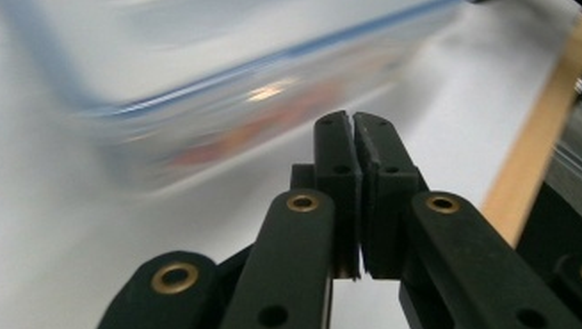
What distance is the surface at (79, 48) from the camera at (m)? 0.118 m
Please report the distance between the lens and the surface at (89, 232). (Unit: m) 0.156 m
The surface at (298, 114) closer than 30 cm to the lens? Yes
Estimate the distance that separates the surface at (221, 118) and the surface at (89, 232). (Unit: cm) 7.0 cm
